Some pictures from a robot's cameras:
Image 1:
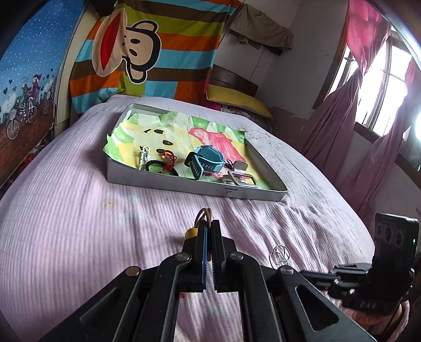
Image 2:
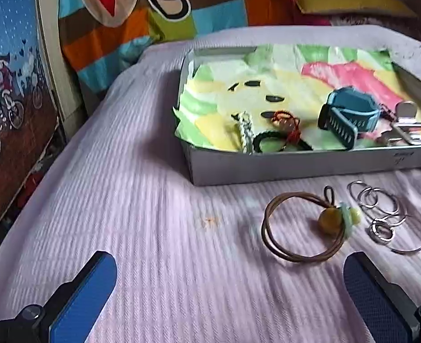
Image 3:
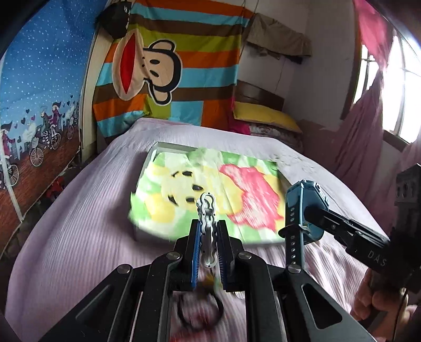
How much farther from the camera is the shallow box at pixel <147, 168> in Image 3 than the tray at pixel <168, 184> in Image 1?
0.081 m
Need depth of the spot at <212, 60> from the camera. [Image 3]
1.241 m
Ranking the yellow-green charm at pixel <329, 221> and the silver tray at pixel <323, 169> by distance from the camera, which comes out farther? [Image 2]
the silver tray
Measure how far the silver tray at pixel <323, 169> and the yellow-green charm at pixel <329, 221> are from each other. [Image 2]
0.050 m
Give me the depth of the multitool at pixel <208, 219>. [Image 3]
0.120 m
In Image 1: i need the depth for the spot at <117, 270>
0.104 m
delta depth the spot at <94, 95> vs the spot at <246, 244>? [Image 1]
0.663 m
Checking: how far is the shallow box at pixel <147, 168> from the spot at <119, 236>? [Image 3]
0.152 m
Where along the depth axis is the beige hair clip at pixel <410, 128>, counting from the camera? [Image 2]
0.214 m
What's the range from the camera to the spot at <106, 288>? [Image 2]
0.100 m
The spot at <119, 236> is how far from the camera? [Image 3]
0.171 m
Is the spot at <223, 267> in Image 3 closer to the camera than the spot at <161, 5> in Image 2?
yep
